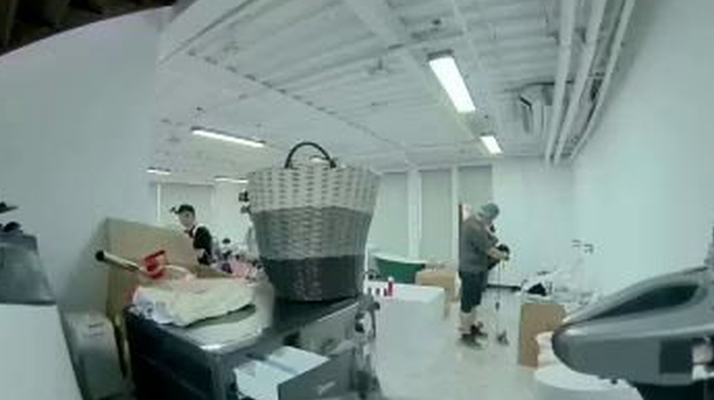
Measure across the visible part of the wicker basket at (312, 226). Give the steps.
Physical size ~ 36.4 cm
Opposite edges: (252, 214), (366, 233)
Size in pixels = sqrt((366 - 252)**2 + (233 - 214)**2) = 116 px
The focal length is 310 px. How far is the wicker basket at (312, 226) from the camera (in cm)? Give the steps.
Distance from the camera = focal length * physical size / size in pixels = 310 * 36.4 / 116 = 97.3 cm
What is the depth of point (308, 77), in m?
2.938
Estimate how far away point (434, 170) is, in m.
5.006
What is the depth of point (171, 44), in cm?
185.2
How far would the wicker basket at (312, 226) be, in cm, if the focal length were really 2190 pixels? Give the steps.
Distance from the camera = focal length * physical size / size in pixels = 2190 * 36.4 / 116 = 687.2 cm
